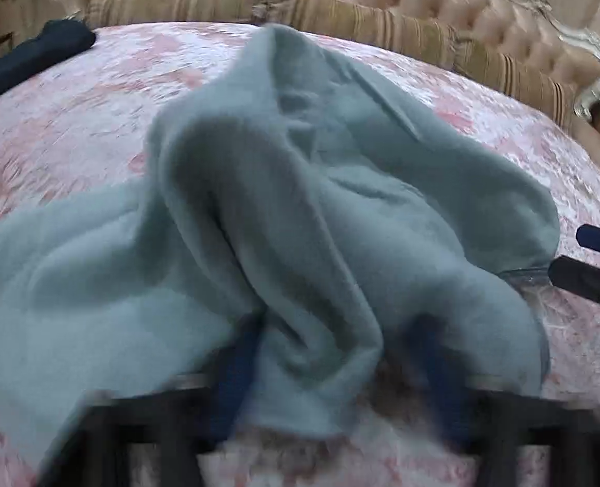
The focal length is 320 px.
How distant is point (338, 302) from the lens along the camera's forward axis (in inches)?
4.20

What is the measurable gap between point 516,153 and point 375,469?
41.4 cm

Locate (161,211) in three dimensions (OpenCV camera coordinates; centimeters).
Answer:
(-6.4, -1.5, 13.8)

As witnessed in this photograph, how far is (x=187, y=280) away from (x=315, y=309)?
0.06 meters

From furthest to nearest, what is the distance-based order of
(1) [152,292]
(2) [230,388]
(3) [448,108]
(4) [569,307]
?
1. (3) [448,108]
2. (4) [569,307]
3. (1) [152,292]
4. (2) [230,388]

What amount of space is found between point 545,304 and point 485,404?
0.623 feet

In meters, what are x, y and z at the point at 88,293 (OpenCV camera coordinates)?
(-0.106, 0.024, 0.132)

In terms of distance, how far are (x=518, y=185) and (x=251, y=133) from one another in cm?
15.2

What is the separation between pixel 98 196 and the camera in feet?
0.56

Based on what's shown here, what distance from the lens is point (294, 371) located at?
0.11m

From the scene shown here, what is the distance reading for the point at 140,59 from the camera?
0.35 meters

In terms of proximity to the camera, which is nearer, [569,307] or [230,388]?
[230,388]

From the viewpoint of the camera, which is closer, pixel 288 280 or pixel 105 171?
pixel 288 280

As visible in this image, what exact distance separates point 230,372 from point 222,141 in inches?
2.78

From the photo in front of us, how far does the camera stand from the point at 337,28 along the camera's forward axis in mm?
662

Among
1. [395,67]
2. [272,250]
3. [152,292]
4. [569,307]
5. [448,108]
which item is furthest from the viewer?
[395,67]

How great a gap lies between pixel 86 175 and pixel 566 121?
126.6 centimetres

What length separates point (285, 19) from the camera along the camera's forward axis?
2.143 ft

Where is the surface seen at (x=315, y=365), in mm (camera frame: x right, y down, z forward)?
(5, 45, 112)

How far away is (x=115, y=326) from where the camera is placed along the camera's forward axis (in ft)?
0.42

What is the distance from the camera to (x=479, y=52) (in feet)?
2.33

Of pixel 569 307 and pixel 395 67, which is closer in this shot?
pixel 569 307

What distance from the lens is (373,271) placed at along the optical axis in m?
0.11
